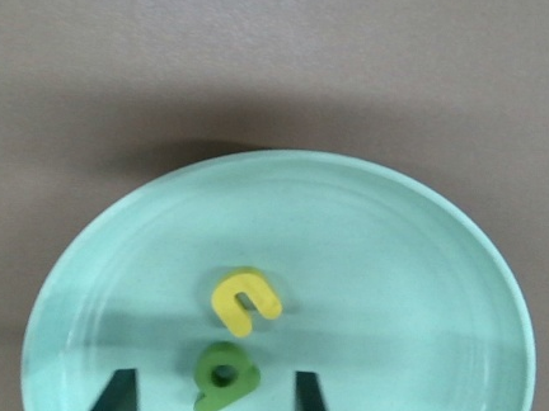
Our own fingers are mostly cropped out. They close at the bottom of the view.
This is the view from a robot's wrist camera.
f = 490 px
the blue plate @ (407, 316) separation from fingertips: 89 mm.
